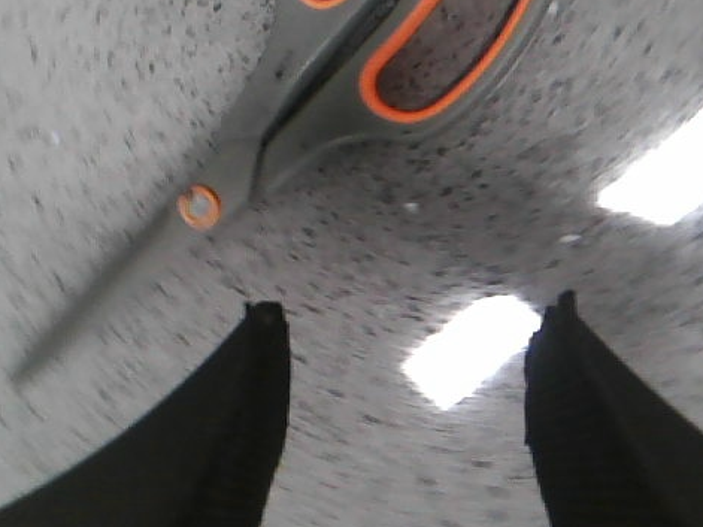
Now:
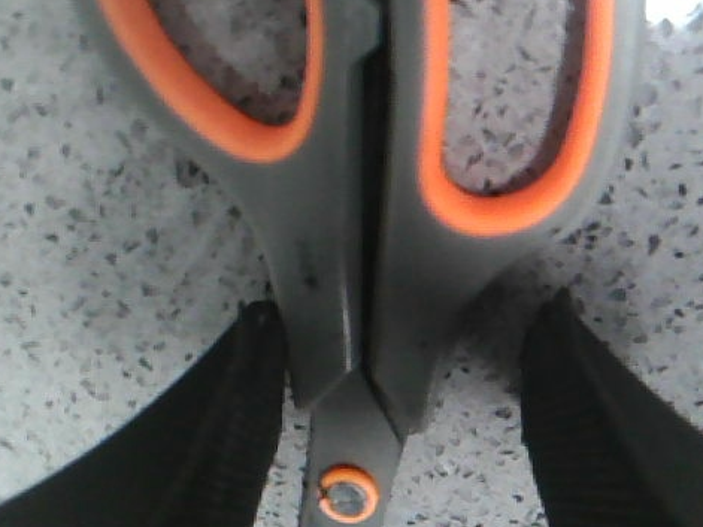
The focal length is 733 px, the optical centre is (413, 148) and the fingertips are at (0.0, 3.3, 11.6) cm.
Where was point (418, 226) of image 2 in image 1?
[347, 85]
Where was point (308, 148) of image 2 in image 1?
[327, 13]
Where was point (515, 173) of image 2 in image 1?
[409, 108]
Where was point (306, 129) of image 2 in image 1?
[333, 5]
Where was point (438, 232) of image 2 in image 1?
[354, 95]
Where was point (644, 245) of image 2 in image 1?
[441, 189]
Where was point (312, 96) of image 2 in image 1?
out of view
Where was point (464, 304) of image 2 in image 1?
[338, 143]
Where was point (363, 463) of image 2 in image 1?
[221, 195]
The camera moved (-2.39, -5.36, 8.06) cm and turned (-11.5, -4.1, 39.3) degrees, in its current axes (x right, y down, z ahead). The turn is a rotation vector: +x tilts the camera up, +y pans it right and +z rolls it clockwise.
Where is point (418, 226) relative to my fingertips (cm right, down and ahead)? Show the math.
Same point in image 1: (347, 85)
Lens distortion: small
With the camera's turn undone = (347, 85) rotated by (11.5, 4.1, -39.3) degrees = (320, -14)
Shift in y = -14 - 226 = -240 px
Pixels from centre = -14 - 148 = -162 px
Depth = (focal length * move down - pixels from centre * move ahead) / shift = (733 * (-5.36) - (-162) * 8.06) / (-240) = (-3928.88 - (-1305.72)) / (-240) = -2623.16 / (-240) = 10.9 cm
Right of the camera = (x - centre x) * depth / focal length = (418 - 413) * 10.9 / 733 = 0.1 cm
Down from the camera = (y - centre y) * depth / focal length = (226 - 148) * 10.9 / 733 = 1.2 cm
Offset = (right, down, depth) - fingertips = (0.1, 1.2, 10.9) - (0.0, 3.3, 11.6) = (0.1, -2.1, -0.7) cm
Between the fingers? no
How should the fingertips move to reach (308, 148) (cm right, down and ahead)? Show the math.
Same point in image 1: (327, 13)
Lens distortion: small
With the camera's turn undone = (327, 13) rotated by (11.5, 4.1, -39.3) degrees = (255, -60)
Shift in y = -60 - 148 = -208 px
Pixels from centre = -60 - 148 = -208 px
Depth = (focal length * move down - pixels from centre * move ahead) / shift = (733 * (-5.36) - (-208) * 8.06) / (-208) = (-3928.88 - (-1676.48)) / (-208) = -2252.4 / (-208) = 10.8 cm
Right of the camera = (x - centre x) * depth / focal length = (308 - 413) * 10.8 / 733 = -1.5 cm
Down from the camera = (y - centre y) * depth / focal length = (148 - 148) * 10.8 / 733 = 0.0 cm
Offset = (right, down, depth) - fingertips = (-1.5, 0.0, 10.8) - (0.0, 3.3, 11.6) = (-1.5, -3.3, -0.8) cm
Between the fingers? no
